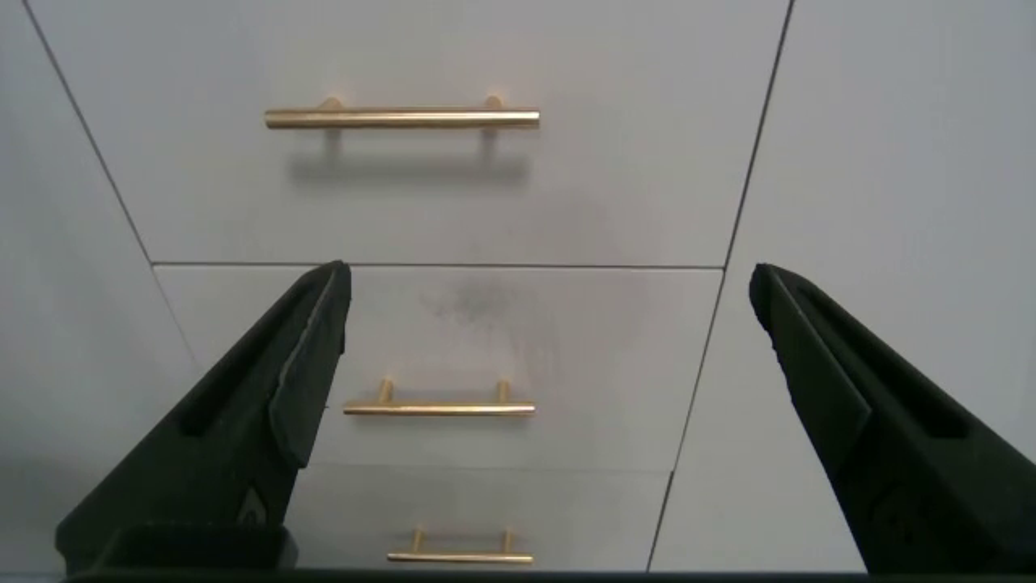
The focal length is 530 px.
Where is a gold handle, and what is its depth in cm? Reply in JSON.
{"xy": [329, 115], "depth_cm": 30.0}
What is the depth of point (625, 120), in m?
0.33
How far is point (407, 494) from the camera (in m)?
0.56
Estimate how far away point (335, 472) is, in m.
0.54
